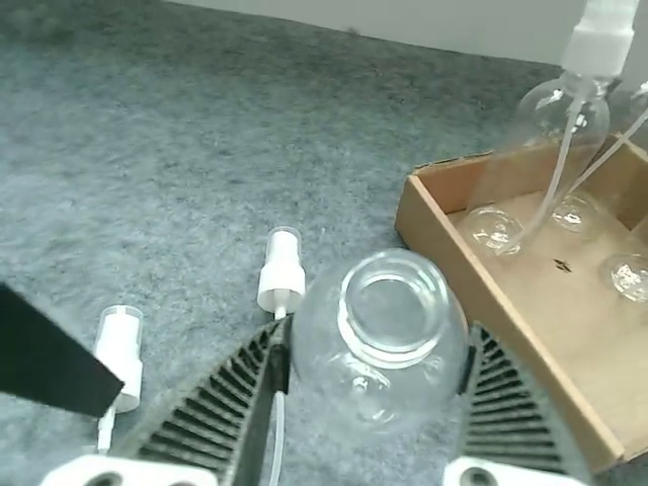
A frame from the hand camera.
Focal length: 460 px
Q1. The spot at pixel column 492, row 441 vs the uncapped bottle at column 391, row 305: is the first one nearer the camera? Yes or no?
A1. yes

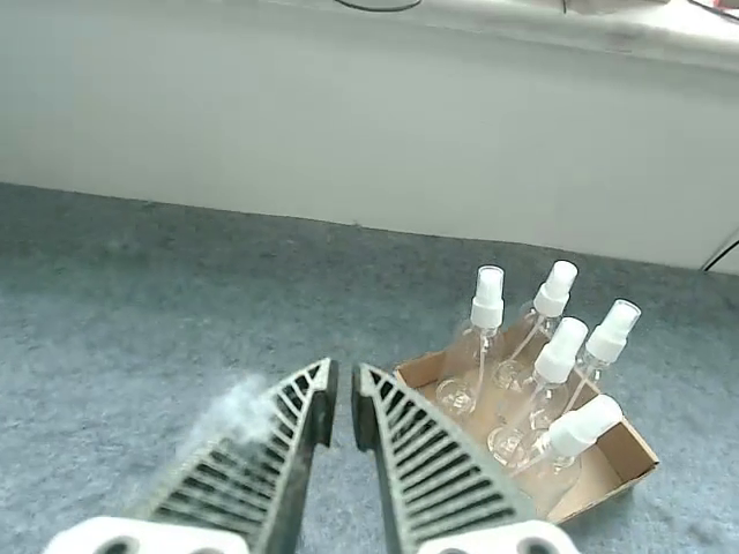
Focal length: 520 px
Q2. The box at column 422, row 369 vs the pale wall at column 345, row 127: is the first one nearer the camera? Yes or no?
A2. yes

